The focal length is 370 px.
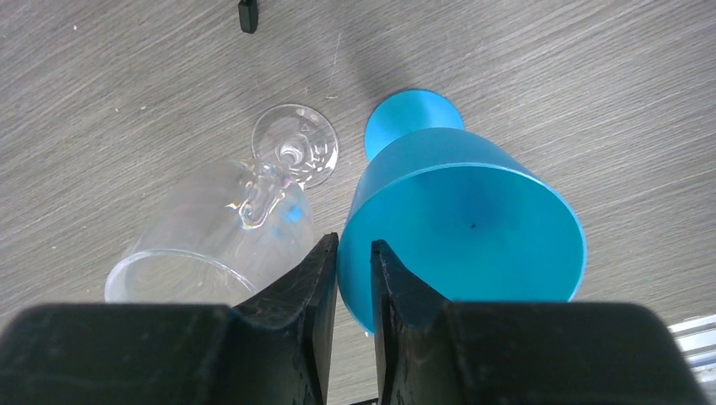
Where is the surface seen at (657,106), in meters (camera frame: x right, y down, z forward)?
(0.211, -0.069, 0.256)

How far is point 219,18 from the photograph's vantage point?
0.804ft

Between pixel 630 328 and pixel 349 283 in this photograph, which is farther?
pixel 349 283

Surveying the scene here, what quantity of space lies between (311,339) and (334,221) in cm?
23.6

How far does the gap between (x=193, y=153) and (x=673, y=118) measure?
0.36 m

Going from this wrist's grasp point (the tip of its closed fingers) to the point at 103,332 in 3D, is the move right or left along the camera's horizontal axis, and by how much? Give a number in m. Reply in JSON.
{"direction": "left", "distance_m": 0.020}

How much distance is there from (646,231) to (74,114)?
0.47 meters

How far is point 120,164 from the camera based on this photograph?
29.7 centimetres

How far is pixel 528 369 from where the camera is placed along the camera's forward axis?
0.03 meters

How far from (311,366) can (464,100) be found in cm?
23.0

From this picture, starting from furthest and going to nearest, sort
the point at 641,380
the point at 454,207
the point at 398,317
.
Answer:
the point at 454,207 > the point at 398,317 > the point at 641,380

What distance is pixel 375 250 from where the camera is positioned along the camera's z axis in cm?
12.6

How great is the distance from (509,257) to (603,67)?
0.18m

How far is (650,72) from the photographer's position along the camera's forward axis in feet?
0.81

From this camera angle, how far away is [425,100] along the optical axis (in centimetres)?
25.8

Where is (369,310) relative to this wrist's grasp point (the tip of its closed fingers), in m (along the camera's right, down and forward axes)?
(0.007, 0.022, -0.016)

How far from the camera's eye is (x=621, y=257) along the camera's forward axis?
31.3 cm

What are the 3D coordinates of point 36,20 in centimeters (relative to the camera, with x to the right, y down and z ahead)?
(-22.4, -12.7, 25.1)

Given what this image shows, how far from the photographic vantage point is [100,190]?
309mm

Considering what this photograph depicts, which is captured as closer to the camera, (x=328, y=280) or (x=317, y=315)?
(x=317, y=315)

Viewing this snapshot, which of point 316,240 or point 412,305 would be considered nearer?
point 412,305

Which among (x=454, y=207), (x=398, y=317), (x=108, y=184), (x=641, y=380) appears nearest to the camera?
(x=641, y=380)

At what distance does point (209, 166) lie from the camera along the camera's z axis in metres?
0.29

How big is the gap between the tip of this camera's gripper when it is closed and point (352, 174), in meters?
0.15

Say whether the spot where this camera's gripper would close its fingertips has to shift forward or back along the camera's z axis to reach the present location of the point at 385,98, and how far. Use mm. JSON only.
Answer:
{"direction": "forward", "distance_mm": 114}

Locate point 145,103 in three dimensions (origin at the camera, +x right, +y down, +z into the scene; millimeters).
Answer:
(-162, -76, 273)

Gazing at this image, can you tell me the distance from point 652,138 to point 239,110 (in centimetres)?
30.7
